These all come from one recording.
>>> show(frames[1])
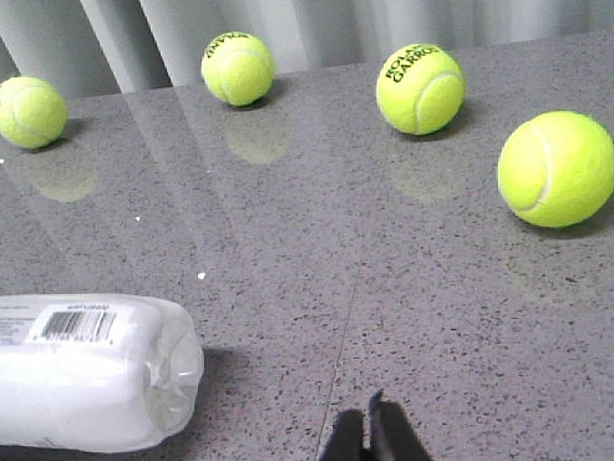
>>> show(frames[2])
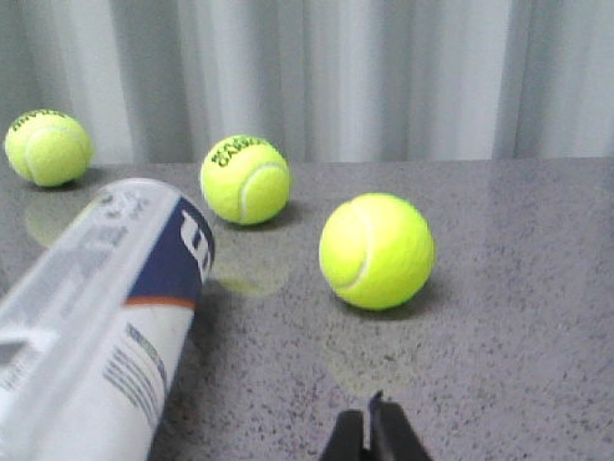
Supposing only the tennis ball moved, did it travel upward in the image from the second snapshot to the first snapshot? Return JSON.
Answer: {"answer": "yes"}
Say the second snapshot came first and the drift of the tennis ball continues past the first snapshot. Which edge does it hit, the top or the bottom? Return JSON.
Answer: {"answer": "the top"}
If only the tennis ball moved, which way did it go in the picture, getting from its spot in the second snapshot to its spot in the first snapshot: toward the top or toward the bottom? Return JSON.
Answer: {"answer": "toward the top"}
